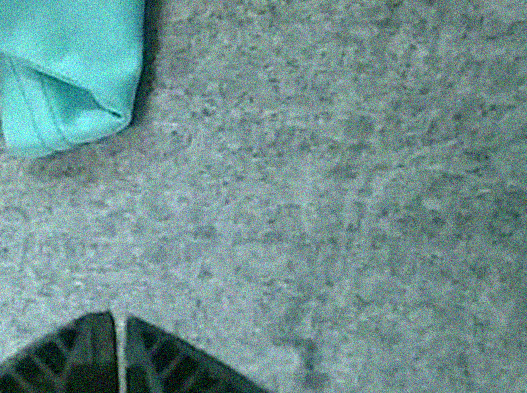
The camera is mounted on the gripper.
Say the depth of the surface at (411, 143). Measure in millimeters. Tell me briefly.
Roughly 243 mm.
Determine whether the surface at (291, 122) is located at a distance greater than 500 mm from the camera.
No.
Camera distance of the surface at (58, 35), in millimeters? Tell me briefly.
Around 239 mm.
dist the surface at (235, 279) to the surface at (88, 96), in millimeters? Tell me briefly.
Somewhere around 69 mm.
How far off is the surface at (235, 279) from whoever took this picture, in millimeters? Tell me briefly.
About 249 mm.
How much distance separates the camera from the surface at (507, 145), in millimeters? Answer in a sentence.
I'd estimate 239 mm.
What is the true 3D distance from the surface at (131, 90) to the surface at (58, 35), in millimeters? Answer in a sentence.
They're about 26 mm apart.
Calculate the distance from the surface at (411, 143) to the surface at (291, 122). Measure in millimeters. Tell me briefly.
Approximately 34 mm.
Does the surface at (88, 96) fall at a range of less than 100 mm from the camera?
No.
